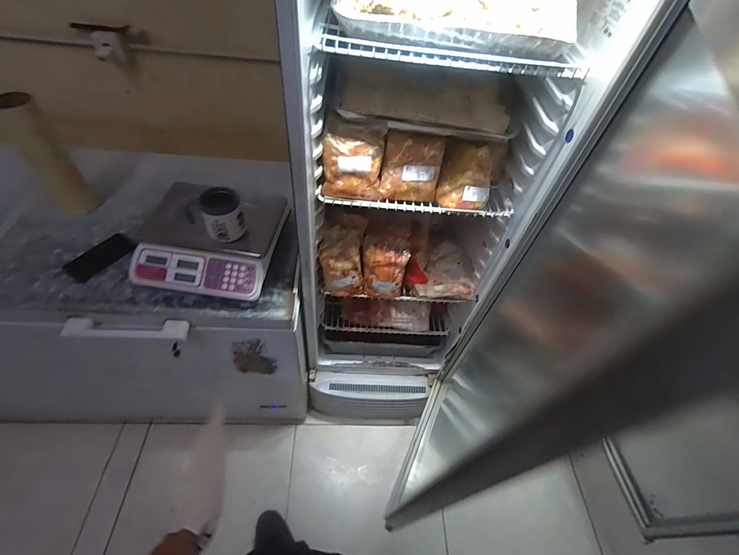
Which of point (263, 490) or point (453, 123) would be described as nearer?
point (453, 123)

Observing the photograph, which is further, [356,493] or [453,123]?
[356,493]

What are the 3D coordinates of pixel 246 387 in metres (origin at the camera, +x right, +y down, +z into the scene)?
(-0.449, 0.400, 1.299)

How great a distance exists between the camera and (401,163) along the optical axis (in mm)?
782

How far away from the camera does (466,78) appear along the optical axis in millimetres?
822

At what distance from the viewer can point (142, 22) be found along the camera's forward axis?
112.8 centimetres

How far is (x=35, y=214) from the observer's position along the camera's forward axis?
1.10 metres

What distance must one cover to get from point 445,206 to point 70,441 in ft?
4.27

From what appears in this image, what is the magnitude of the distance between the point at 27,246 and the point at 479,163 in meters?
1.23

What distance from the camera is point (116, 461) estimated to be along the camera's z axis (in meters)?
1.10

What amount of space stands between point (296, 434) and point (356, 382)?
0.39 metres

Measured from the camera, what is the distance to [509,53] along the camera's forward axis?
0.59 m

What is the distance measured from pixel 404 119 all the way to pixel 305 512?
1.51 m

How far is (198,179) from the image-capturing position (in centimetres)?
115.5

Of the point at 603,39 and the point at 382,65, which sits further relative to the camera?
the point at 382,65

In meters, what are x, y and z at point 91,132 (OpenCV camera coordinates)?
(-0.846, -0.440, 1.082)

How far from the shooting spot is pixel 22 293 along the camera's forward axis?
90.5cm

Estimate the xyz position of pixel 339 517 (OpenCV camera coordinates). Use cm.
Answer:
(-12.1, 96.6, 143.2)

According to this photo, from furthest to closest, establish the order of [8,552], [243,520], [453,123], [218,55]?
[243,520] > [218,55] > [8,552] > [453,123]

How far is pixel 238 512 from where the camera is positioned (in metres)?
1.41

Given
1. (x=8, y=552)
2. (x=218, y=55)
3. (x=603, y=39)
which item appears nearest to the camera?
(x=603, y=39)

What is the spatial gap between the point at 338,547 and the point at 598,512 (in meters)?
1.05

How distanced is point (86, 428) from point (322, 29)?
4.294ft
